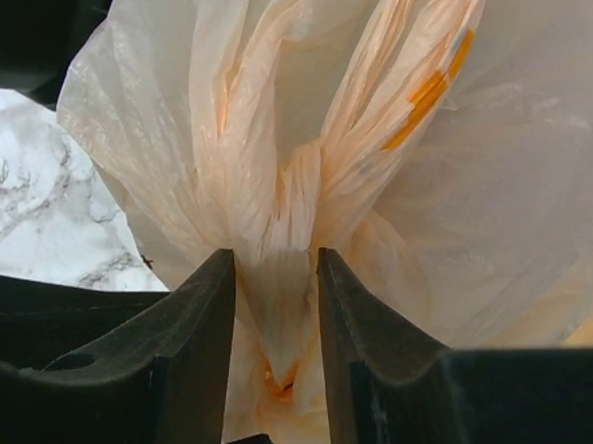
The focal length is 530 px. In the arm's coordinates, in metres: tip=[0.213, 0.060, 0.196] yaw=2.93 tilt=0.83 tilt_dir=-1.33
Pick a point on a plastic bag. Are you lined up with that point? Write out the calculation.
Plastic bag: at (259, 102)
Where the gripper would land if lowered straight down: (275, 260)
Offset right in the picture ≈ 0.000 m
Offset up in the picture ≈ 0.045 m
Picture right, in the arm's axes = (cos(yaw), sin(yaw)) = (cos(2.93), sin(2.93)) = (-0.978, 0.210)
Picture up, in the arm's axes = (-sin(yaw), cos(yaw)) = (-0.210, -0.978)
Move = offset right × picture right + offset up × picture up = 0.000 × (-0.978, 0.210) + 0.045 × (-0.210, -0.978) = (-0.009, -0.044) m
New position = tip + move = (0.213, 0.060) + (-0.009, -0.044) = (0.204, 0.016) m
Distance to move = √((-0.009)² + (-0.044)²) = 0.045 m
Lined up (within 0.02 m)? 0.045 ≥ 0.02, so no
